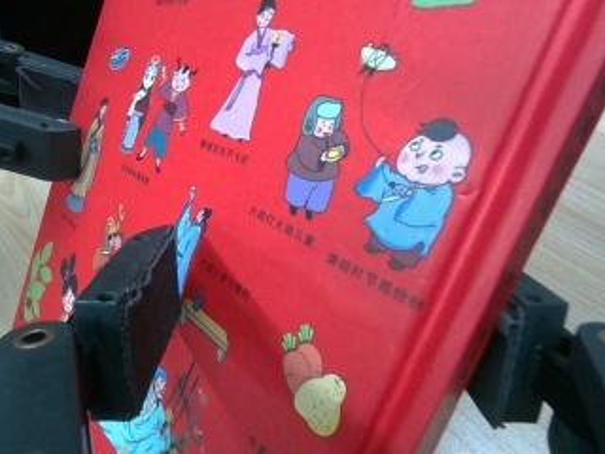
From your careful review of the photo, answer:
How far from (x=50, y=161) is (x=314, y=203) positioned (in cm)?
12.0

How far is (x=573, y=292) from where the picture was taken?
0.194m

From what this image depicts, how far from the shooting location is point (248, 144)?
8.6cm

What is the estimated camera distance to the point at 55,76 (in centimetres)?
16.7

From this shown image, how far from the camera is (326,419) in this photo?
64 millimetres

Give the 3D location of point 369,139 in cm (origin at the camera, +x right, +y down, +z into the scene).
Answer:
(1.1, -1.4, 6.8)

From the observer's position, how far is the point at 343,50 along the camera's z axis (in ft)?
0.242

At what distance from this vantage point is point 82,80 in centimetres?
16.5

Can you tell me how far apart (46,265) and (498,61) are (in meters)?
0.181

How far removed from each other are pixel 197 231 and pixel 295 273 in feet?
0.100

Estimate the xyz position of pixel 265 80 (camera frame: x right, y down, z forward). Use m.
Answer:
(-0.008, -0.031, 0.085)

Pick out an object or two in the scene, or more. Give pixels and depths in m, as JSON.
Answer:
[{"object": "book", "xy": [337, 142], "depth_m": 0.071}]

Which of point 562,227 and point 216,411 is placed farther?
point 562,227

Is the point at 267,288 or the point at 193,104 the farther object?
the point at 193,104

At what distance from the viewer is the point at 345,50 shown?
73mm

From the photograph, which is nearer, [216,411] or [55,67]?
[216,411]

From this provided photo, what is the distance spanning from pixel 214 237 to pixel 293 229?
0.022 metres

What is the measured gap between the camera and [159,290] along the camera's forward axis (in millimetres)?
74
